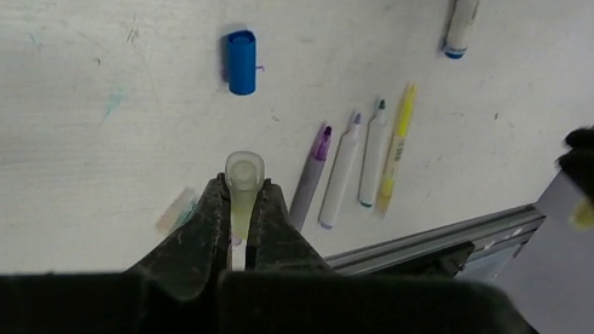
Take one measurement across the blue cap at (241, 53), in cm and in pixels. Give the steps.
Actual size ≈ 3.3 cm
Edges: (241, 30), (241, 94)
Apparent size = 94 - 30 = 64 px
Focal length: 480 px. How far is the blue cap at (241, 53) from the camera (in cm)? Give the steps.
Distance = focal length * actual size / apparent size = 480 * 3.3 / 64 = 24.8 cm
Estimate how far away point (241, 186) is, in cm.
13.5
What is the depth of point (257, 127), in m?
0.294
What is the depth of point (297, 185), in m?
0.352
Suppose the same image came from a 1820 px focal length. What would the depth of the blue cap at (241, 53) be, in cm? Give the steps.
Distance = focal length * actual size / apparent size = 1820 * 3.3 / 64 = 93.8 cm
